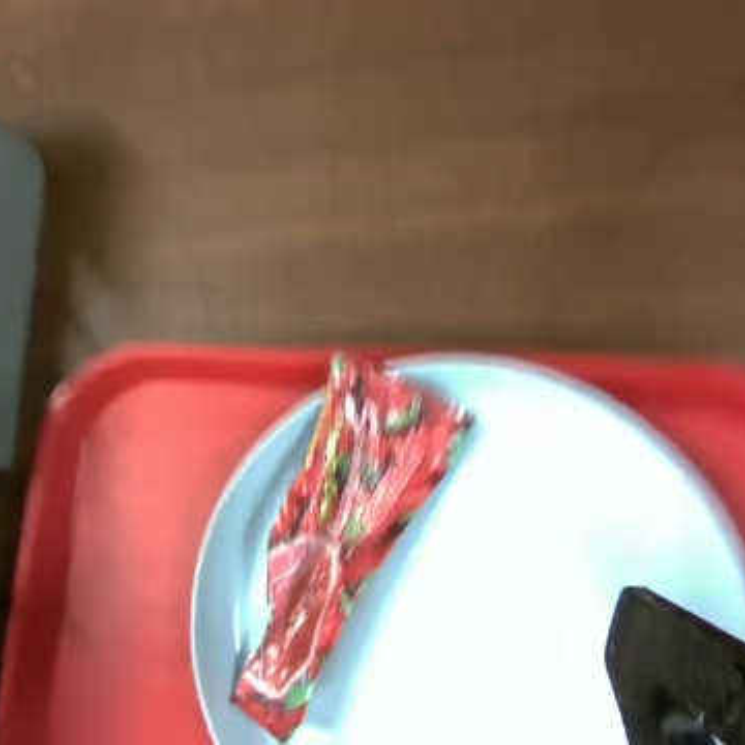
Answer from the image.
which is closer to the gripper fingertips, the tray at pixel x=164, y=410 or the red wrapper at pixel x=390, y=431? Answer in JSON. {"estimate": "red wrapper"}
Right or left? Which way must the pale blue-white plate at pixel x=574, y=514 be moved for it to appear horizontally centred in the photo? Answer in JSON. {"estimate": "left"}
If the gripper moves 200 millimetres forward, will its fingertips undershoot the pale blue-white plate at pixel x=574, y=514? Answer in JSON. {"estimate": false}
